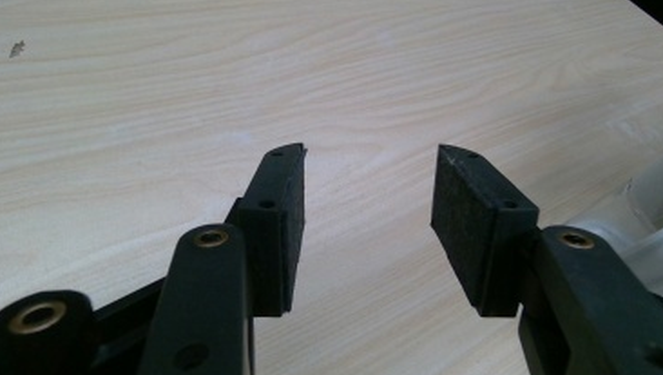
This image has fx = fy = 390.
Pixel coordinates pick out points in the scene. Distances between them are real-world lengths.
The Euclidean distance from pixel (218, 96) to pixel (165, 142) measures 1.9 inches.
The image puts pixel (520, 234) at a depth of 3.1 inches.
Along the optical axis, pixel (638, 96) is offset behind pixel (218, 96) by 4.8 inches.
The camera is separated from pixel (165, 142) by 9.2 inches.
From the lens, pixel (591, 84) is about 14.7 inches away.
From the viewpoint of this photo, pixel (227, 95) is 10.4 inches away.
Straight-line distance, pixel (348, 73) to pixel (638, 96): 12.1 inches.
